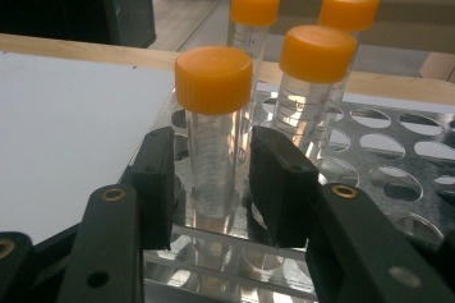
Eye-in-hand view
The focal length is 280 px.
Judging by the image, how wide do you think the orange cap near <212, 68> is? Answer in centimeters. 1.9 centimeters
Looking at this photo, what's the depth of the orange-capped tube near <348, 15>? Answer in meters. 0.110 meters
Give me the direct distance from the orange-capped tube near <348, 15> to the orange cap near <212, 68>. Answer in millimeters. 77 millimeters
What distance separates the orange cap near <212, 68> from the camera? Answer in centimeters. 6.9 centimeters
